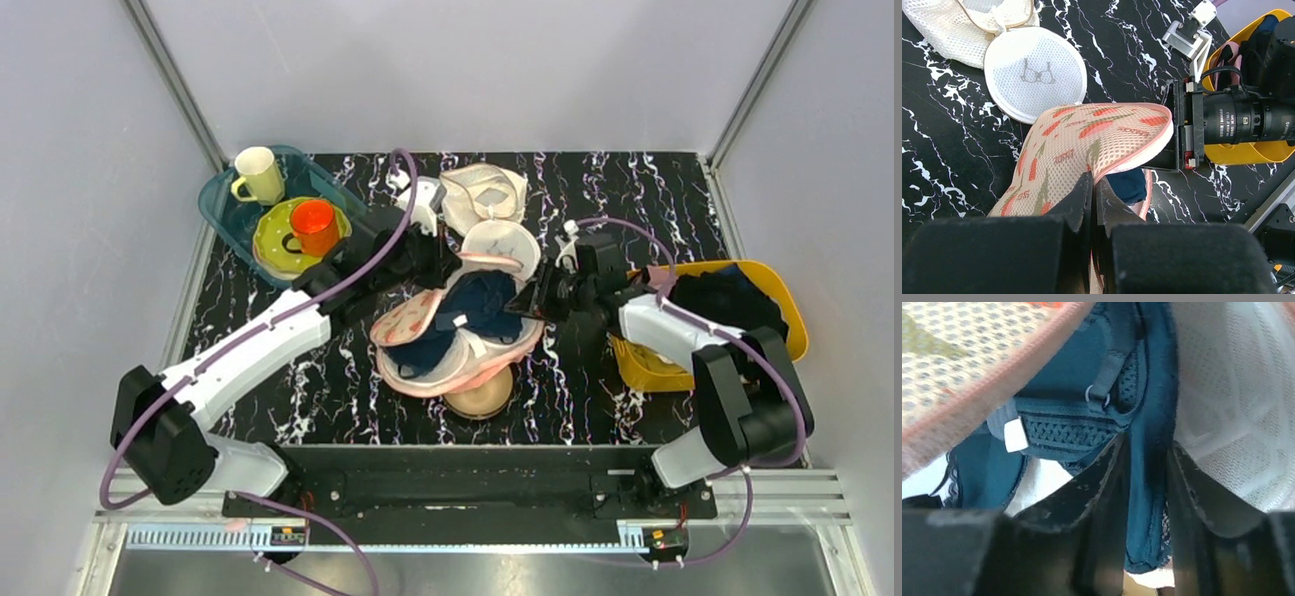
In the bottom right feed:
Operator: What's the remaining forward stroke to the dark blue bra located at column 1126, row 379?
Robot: 1.2 cm
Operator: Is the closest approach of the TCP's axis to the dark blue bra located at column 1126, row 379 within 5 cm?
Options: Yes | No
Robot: Yes
